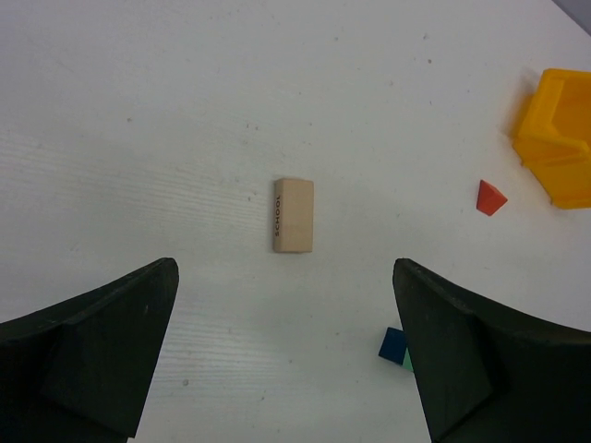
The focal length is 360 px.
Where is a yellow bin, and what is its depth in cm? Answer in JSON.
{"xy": [552, 134], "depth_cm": 43.2}
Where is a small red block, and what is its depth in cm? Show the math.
Location: (491, 198)
Edges: (477, 208), (496, 188)
Span in pixels = sqrt((496 - 477)^2 + (208 - 188)^2) = 28 px
True span: about 3.2 cm
Distance from the camera = focal length * true span / span in pixels = 360 * 3.2 / 28 = 41.1 cm
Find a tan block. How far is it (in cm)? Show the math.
Location: (294, 193)
Edges: (293, 179), (293, 252)
Span in pixels = 252 - 179 = 73 px
True span: about 5.9 cm
Distance from the camera = focal length * true span / span in pixels = 360 * 5.9 / 73 = 29.1 cm
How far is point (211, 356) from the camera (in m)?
0.265
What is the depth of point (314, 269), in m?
0.314
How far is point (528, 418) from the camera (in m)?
0.066
